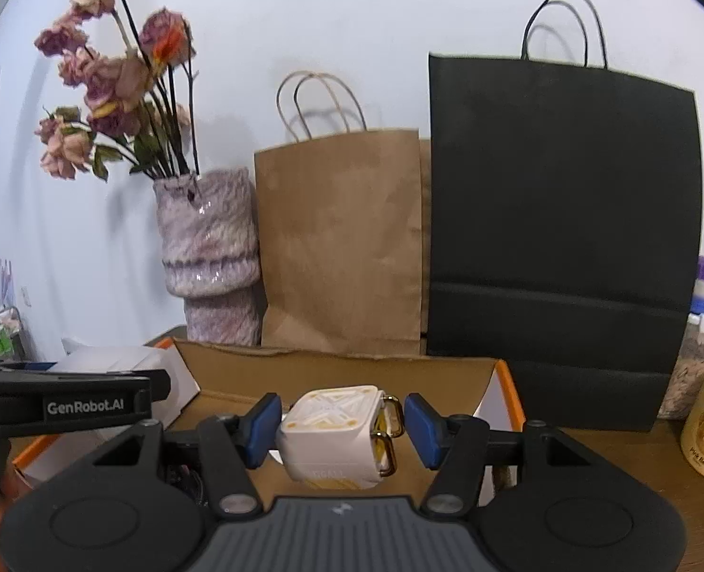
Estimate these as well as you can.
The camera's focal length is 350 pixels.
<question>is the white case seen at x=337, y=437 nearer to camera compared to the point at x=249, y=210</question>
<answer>Yes.</answer>
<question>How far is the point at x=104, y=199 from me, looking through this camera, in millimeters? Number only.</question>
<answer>607</answer>
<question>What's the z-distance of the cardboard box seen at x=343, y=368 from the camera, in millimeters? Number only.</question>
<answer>306</answer>
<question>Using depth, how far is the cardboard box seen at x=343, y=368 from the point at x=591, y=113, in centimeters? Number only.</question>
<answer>30.8</answer>
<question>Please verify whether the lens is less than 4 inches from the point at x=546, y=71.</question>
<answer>No.</answer>
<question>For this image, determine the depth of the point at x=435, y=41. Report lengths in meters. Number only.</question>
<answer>0.325</answer>
